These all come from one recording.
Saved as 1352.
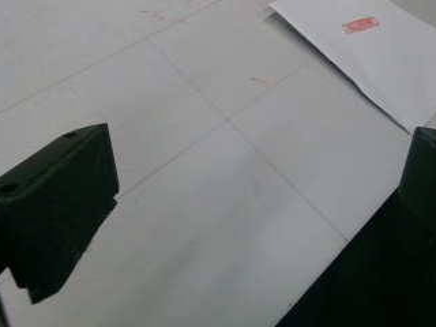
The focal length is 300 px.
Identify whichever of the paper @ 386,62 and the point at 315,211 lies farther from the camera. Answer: the paper @ 386,62
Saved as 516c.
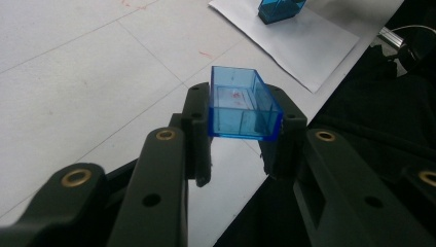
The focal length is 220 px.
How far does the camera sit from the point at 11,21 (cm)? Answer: about 18.8 cm
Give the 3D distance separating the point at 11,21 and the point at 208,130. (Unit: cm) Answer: about 21.7 cm
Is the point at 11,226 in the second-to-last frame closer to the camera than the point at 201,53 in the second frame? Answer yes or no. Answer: yes
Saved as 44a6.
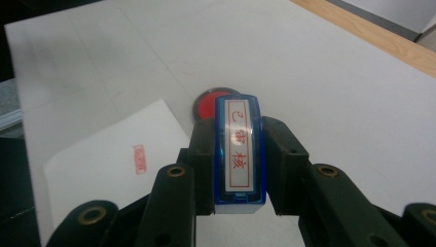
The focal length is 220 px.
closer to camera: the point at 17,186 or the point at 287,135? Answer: the point at 287,135
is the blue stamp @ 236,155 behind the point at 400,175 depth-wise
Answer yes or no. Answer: no
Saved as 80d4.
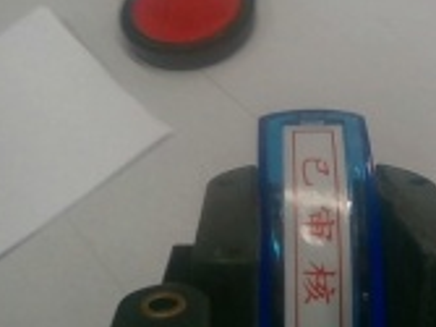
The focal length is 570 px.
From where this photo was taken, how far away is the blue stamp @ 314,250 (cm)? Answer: about 8.7 cm
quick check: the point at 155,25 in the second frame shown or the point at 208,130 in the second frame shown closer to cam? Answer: the point at 208,130 in the second frame shown
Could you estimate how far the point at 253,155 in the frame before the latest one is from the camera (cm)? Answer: about 8.6 cm
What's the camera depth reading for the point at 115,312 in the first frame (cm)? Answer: about 14.9 cm
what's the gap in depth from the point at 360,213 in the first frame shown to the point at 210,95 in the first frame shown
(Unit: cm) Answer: about 3.0 cm
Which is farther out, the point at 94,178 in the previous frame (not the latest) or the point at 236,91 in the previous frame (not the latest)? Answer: the point at 236,91 in the previous frame (not the latest)
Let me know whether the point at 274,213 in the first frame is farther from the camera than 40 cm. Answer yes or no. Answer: no
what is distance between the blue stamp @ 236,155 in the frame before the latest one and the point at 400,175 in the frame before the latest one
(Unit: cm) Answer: about 23.6 cm
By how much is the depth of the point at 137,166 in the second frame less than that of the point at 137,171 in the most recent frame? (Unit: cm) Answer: 18.8 cm
